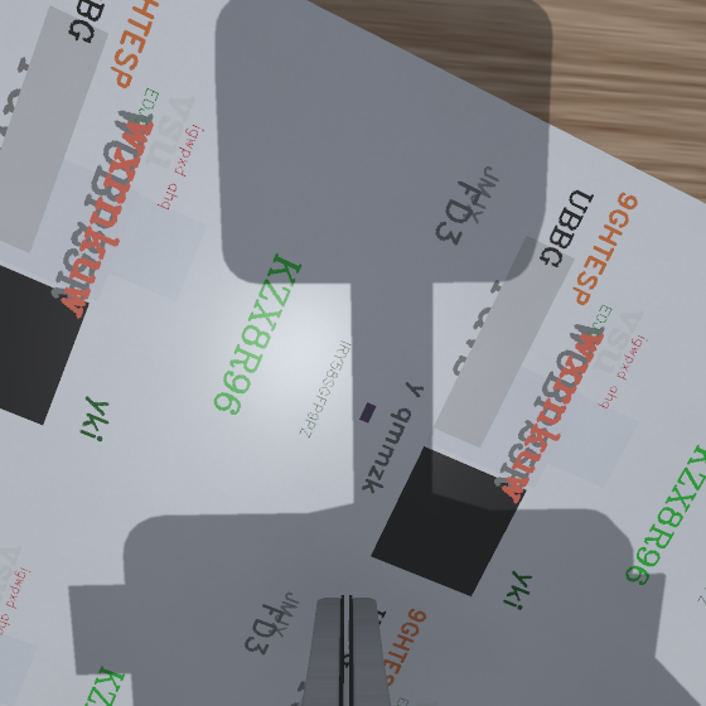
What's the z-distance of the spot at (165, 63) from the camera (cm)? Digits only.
9.3

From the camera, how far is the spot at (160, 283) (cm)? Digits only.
9.9

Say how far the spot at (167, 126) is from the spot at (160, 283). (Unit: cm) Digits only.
2.9

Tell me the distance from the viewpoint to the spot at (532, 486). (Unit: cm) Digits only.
10.9

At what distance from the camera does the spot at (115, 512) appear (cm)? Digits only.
10.6

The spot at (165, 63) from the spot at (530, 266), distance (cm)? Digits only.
7.9

